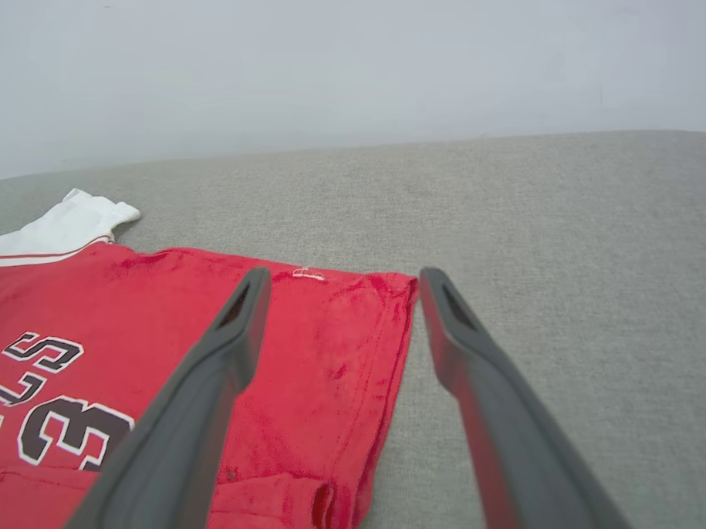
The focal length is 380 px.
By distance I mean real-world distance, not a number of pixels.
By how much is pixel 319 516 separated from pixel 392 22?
51.3 centimetres

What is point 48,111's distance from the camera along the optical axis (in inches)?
24.30

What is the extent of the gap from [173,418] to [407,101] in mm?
546

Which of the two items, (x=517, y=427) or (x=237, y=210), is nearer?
(x=517, y=427)

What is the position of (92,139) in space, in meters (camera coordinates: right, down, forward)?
(-0.472, -0.226, 0.650)

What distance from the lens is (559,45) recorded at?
1.510ft

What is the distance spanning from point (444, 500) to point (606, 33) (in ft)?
1.765

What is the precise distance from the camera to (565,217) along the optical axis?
292 mm

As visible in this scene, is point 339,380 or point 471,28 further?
point 471,28

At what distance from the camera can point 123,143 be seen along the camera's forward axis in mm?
647

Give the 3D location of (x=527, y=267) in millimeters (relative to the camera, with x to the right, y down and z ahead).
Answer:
(119, 2, 262)

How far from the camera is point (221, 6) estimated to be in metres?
0.468

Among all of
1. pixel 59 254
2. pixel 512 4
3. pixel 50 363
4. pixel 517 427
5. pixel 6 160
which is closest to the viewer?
pixel 517 427

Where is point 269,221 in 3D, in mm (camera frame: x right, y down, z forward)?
(-75, -39, 333)

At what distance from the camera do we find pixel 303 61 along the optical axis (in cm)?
50.7

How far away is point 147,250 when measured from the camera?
0.331 m

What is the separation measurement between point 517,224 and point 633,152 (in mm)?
162

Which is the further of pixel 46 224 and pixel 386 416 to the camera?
pixel 46 224

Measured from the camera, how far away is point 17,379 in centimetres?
25.4

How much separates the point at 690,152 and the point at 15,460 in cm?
57.7

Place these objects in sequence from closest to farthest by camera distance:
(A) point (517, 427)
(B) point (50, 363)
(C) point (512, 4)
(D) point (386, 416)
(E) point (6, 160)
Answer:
(A) point (517, 427) → (D) point (386, 416) → (B) point (50, 363) → (C) point (512, 4) → (E) point (6, 160)

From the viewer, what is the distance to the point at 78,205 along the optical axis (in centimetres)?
39.9

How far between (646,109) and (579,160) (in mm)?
267
